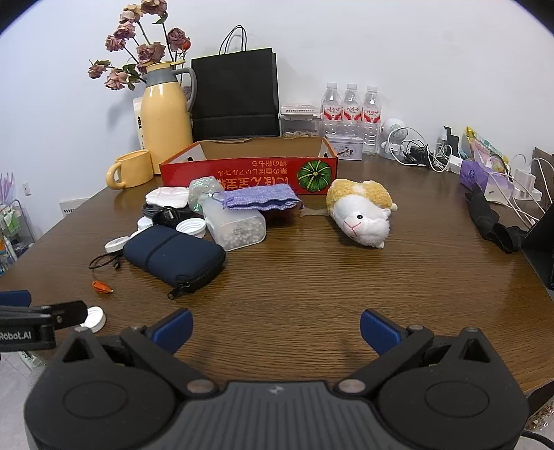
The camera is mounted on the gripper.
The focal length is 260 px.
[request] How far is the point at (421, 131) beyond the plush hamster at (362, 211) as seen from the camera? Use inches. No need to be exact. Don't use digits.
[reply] Sixteen inches
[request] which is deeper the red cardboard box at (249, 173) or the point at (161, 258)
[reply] The red cardboard box at (249, 173)
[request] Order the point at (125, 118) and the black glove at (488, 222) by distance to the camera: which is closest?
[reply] The black glove at (488, 222)
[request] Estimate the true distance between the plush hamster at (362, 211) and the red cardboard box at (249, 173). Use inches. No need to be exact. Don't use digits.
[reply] Nine inches
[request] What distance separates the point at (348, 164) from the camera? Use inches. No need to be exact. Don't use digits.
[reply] Twenty-five inches
